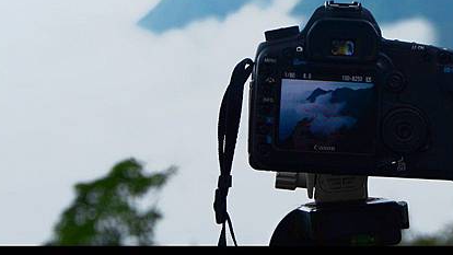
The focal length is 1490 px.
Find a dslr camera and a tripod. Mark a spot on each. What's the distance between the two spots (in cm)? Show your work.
Dslr camera: at (367, 102), depth ≈ 97.8 cm
Tripod: at (338, 213), depth ≈ 99.2 cm
Difference in the image plane ≈ 7.7 cm
Depth difference = 99.2 - 97.8 = 1.4 cm
Distance = √(difference in the image plane² + depth difference²) = √(7.7² + 1.4²) = 7.8 cm
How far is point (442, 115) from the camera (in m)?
0.996
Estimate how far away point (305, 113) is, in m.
0.977
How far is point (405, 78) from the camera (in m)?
0.993
